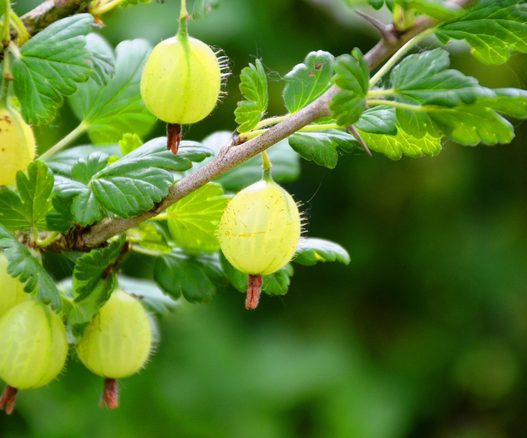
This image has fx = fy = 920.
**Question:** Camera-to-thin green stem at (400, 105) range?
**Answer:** 18.3 centimetres

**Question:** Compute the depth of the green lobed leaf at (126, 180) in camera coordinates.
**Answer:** 20.4 centimetres

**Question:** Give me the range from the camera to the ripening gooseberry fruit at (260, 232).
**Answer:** 19.7 centimetres

